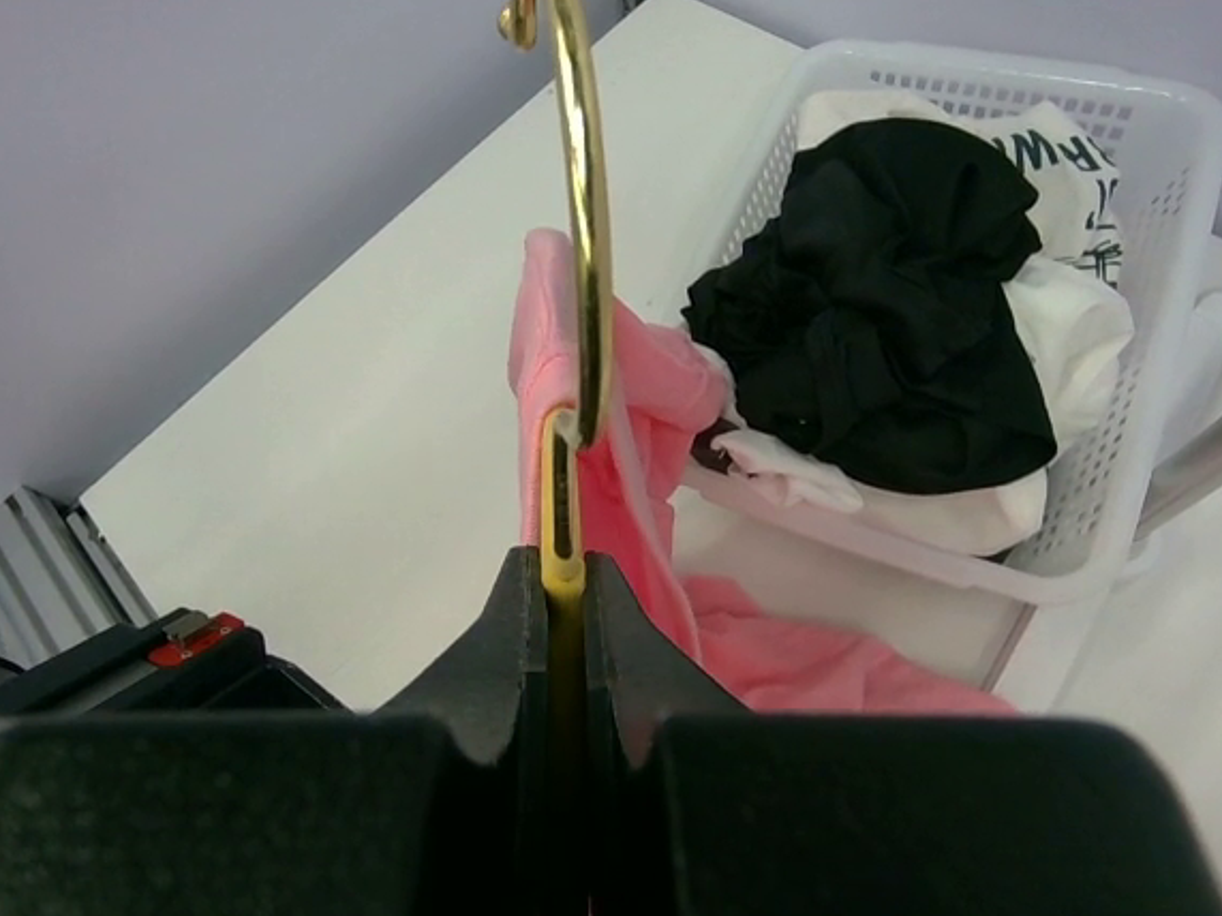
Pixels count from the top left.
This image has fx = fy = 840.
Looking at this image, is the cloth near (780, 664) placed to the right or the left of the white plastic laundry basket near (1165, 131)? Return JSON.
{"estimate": "left"}

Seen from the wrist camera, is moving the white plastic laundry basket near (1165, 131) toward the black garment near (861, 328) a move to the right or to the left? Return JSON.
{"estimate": "left"}

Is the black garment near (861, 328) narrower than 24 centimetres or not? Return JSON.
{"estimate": true}

